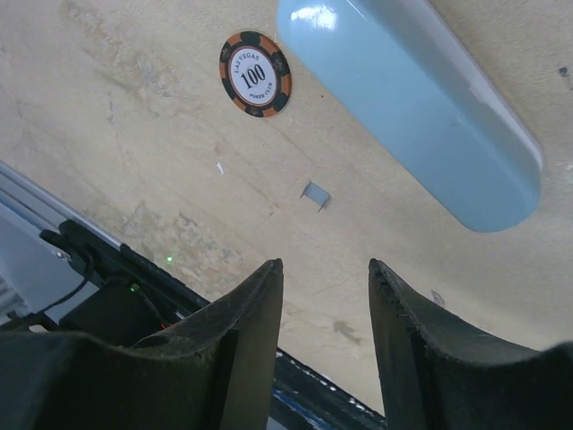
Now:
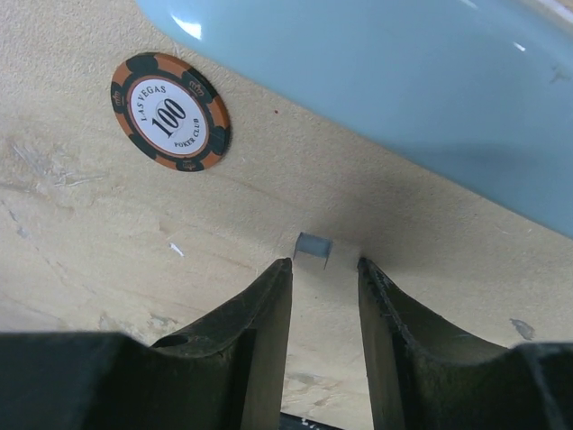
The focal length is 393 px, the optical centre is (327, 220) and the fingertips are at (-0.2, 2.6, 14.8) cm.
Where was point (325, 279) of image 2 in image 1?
[316, 221]
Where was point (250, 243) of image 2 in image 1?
[274, 179]
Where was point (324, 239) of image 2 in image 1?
[325, 191]
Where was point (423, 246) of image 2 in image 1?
[388, 218]
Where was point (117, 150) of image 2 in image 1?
[208, 86]
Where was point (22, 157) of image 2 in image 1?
[140, 68]
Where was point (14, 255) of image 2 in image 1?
[96, 135]
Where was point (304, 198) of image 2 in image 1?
[320, 158]
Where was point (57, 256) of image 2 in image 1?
[129, 146]
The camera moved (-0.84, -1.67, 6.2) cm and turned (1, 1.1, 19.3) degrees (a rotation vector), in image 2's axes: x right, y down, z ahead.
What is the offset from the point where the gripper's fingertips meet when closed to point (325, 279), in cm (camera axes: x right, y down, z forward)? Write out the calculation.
Same point in image 1: (316, 221)
Lens distortion: small
Without the rotation = (316, 221) rotated by (-1, -1.1, -19.3) degrees = (311, 233)
Parallax in y = 233 - 279 = -46 px
Pixels from centre = 233 - 220 = 13 px
Depth = (focal length * move down - pixels from centre * move ahead) / parallax = (393 * (-1.67) - 13 * 6.2) / (-46) = (-656.31 - 80.6) / (-46) = -736.91 / (-46) = 16.0 cm
Right of the camera = (x - centre x) * depth / focal length = (325 - 327) * 16.0 / 393 = -0.1 cm
Down from the camera = (y - centre y) * depth / focal length = (279 - 220) * 16.0 / 393 = 2.4 cm
Offset = (right, down, depth) - fingertips = (-0.1, 2.4, 16.0) - (-0.2, 2.6, 14.8) = (0.1, -0.2, 1.2) cm
Between the fingers? maybe
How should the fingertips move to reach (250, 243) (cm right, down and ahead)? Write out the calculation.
Same point in image 1: (274, 179)
Lens distortion: small
Without the rotation = (274, 179) rotated by (-1, -1.1, -19.3) degrees = (257, 207)
Parallax in y = 207 - 243 = -36 px
Pixels from centre = 207 - 220 = -13 px
Depth = (focal length * move down - pixels from centre * move ahead) / parallax = (393 * (-1.67) - (-13) * 6.2) / (-36) = (-656.31 - (-80.6)) / (-36) = -575.71 / (-36) = 16.0 cm
Right of the camera = (x - centre x) * depth / focal length = (250 - 327) * 16.0 / 393 = -3.1 cm
Down from the camera = (y - centre y) * depth / focal length = (243 - 220) * 16.0 / 393 = 0.9 cm
Offset = (right, down, depth) - fingertips = (-3.1, 0.9, 16.0) - (-0.2, 2.6, 14.8) = (-2.9, -1.7, 1.2) cm
Between the fingers? no
